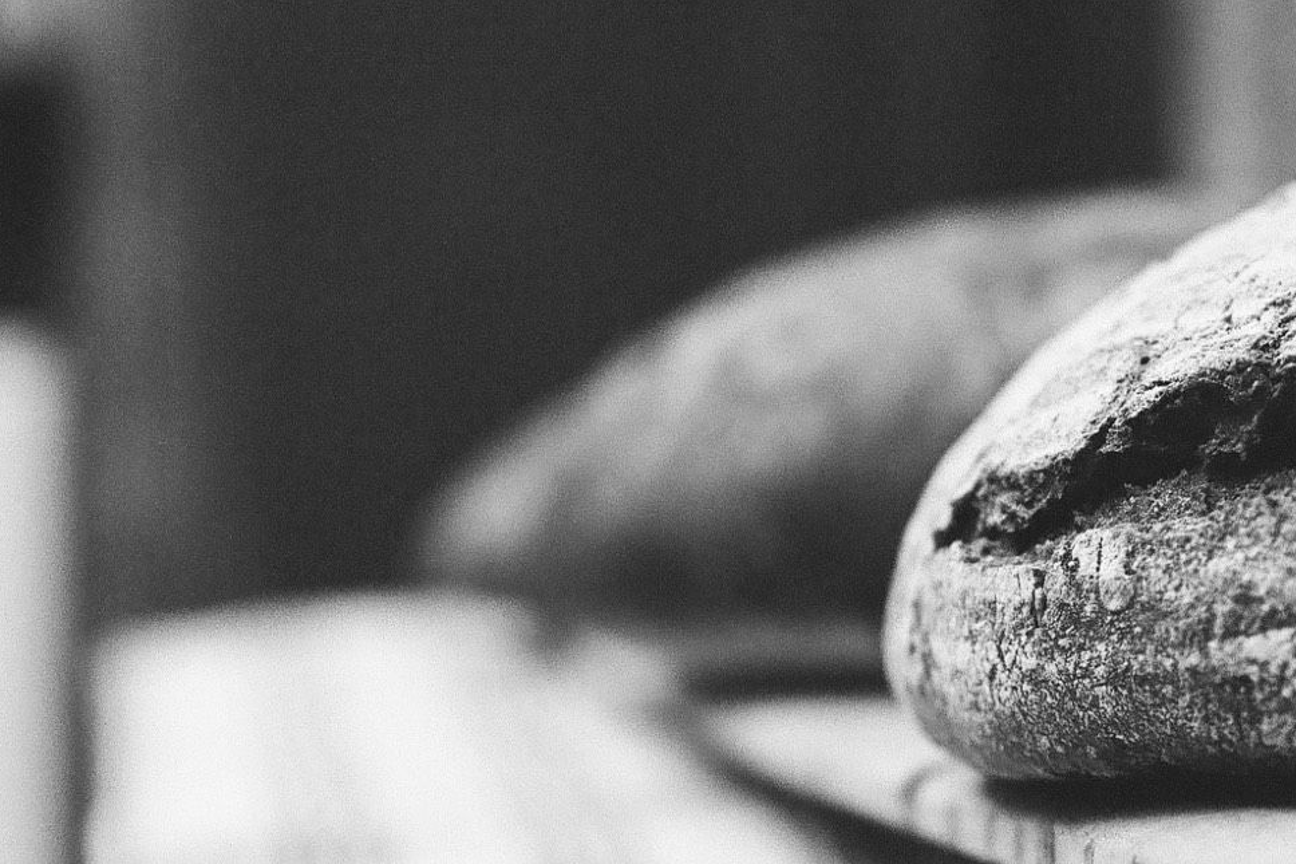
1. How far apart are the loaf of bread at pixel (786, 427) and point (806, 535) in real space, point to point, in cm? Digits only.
2.7
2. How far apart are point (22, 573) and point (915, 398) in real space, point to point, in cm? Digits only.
43.2
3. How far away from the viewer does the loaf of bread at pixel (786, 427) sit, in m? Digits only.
0.921
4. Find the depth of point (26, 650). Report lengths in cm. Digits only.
120.1
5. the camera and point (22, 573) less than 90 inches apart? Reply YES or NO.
YES
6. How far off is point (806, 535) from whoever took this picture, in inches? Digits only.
36.0
